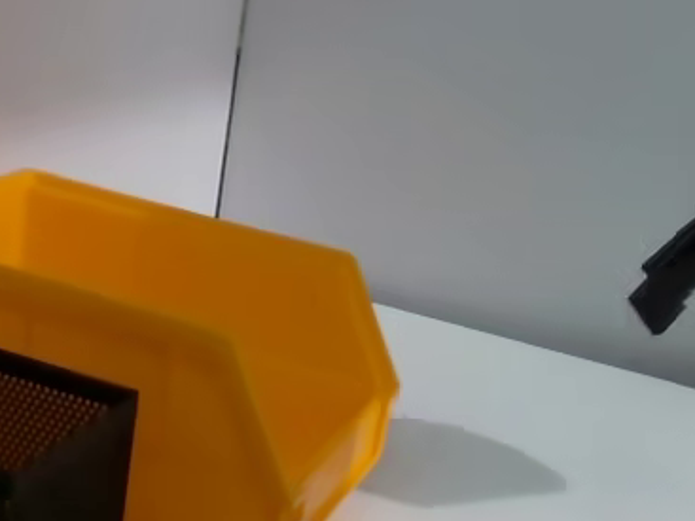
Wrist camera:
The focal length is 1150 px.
### So how much further back is point (182, 260) than point (188, 421), then? Roughly is fine. Reply in plain English.
Point (182, 260) is 13 centimeters farther back.

### Say which is more distant from the camera: point (606, 114) or point (188, 355). Reply in plain English.
I think point (606, 114).

### Looking at this photo, is the trash can near (178, 345) or point (451, 362) farther from where the picture was taken? Reply in plain English.
Point (451, 362) is further away.

